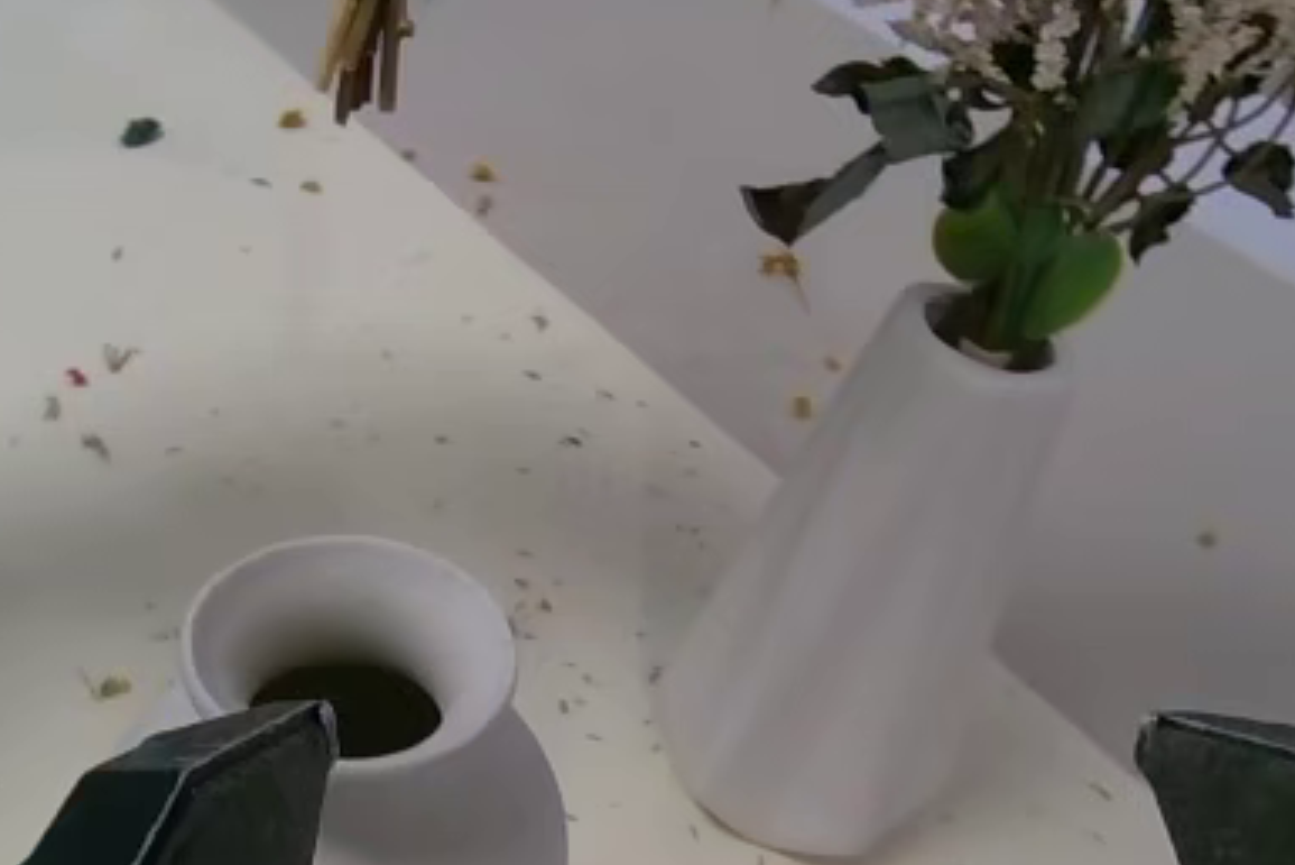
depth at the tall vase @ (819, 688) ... 12 in
